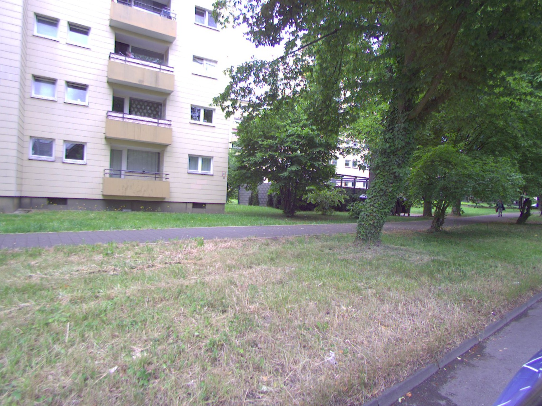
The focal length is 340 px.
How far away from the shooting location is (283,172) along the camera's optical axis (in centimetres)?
1578

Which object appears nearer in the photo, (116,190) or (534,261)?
(534,261)

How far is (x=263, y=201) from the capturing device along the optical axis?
2695cm

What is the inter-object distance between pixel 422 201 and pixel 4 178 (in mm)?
15394

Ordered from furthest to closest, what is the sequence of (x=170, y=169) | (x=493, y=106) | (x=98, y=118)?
(x=170, y=169), (x=98, y=118), (x=493, y=106)

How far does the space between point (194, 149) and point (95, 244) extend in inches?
479

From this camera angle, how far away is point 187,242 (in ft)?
25.5

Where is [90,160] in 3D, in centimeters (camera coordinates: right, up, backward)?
(-856, 193, -1574)

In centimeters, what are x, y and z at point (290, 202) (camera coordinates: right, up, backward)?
(108, 1, -1890)

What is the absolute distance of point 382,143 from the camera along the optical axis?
720 cm

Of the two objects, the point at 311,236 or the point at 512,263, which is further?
the point at 311,236

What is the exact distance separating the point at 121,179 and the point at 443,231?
14.2 metres

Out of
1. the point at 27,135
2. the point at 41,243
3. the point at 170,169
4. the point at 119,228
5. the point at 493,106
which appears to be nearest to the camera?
the point at 41,243

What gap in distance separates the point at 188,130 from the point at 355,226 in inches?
499

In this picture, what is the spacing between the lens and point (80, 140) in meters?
15.5

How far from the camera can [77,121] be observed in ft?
50.6

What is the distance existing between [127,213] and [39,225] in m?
5.61

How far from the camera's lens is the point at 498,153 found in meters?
11.7

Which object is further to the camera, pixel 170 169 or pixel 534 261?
pixel 170 169

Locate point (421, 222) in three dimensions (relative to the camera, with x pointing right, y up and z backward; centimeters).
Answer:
(769, -95, -1737)

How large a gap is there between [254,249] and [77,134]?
41.4ft

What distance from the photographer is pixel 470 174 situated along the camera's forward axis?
33.1ft

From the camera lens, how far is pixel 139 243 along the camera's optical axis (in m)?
7.42
